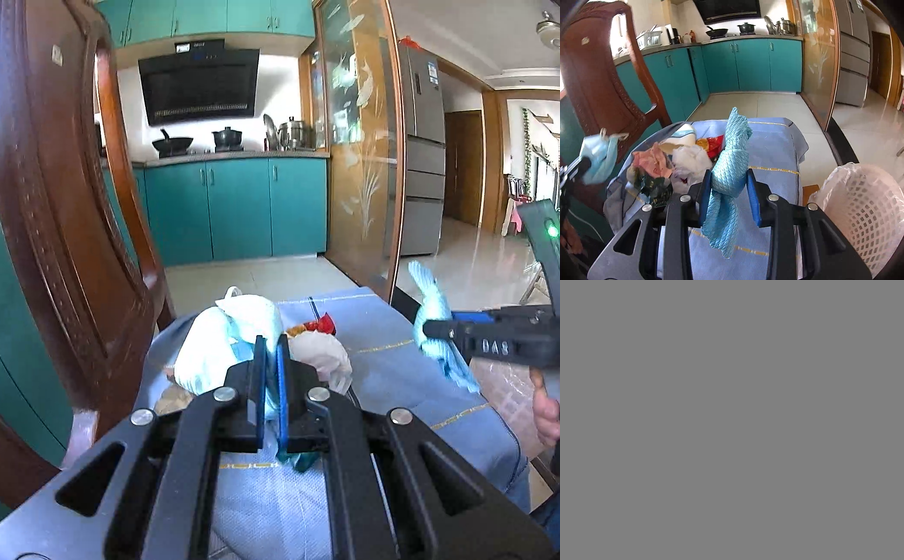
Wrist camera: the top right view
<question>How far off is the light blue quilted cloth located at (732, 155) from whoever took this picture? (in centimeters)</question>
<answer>10.7</answer>
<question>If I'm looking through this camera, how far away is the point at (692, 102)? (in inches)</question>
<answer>52.9</answer>
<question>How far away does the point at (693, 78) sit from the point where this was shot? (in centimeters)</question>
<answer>129.1</answer>
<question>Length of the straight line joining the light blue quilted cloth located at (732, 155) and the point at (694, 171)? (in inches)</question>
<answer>4.9</answer>
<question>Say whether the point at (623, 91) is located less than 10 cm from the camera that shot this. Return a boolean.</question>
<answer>false</answer>
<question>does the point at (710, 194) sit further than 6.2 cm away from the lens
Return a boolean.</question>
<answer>true</answer>
